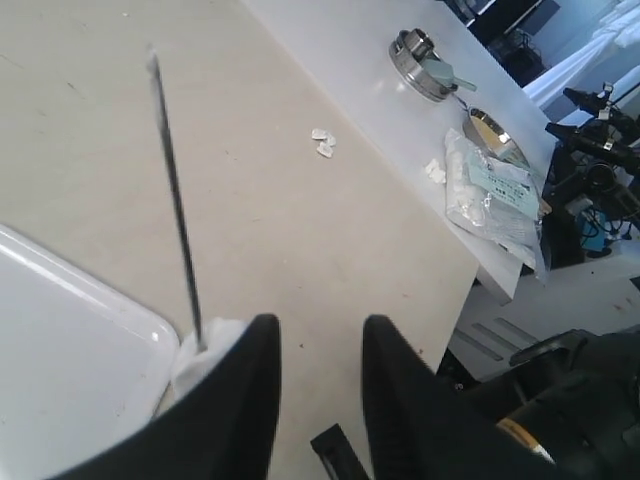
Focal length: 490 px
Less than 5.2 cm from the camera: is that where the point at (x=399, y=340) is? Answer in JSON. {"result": false}
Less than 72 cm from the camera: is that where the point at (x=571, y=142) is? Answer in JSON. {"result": false}
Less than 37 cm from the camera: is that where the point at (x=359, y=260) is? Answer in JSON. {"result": false}
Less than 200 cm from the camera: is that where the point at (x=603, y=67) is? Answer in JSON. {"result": false}
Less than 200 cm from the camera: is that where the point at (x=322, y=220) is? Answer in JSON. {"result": true}
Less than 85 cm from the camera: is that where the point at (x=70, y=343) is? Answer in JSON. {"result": true}
